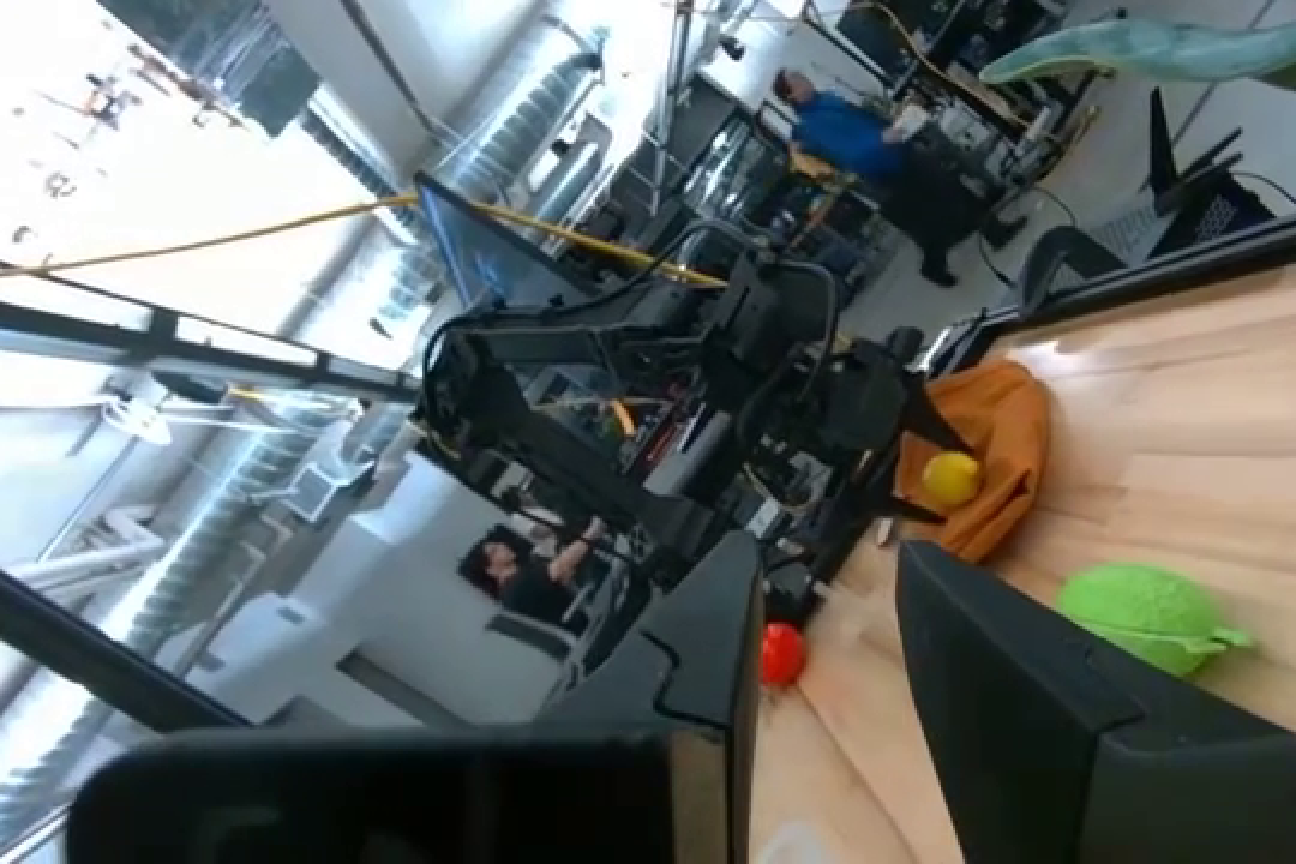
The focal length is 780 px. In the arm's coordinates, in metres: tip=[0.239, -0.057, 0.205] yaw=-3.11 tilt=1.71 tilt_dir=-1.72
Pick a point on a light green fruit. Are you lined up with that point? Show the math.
Light green fruit: pixel (1129, 601)
Spot straight below the gripper: below the picture
Error right in the picture ≈ 0.029 m
Error up in the picture ≈ 0.209 m
Picture right, in the arm's axes = (cos(yaw), sin(yaw)) = (cos(-3.11), sin(-3.11)) = (-1.000, -0.032)
Picture up, in the arm's axes = (-sin(yaw), cos(yaw)) = (0.032, -1.000)
Move = error right · picture right + error up · picture up = 0.029 · (-1.000, -0.032) + 0.209 · (0.032, -1.000) = (-0.022, -0.210) m
Goal = tip + move = (0.239, -0.057) + (-0.022, -0.210) = (0.217, -0.267) m
Distance to move = √((-0.022)² + (-0.210)²) = 0.211 m
Lined up (within 0.02 m)? 0.211 ≥ 0.02, so no
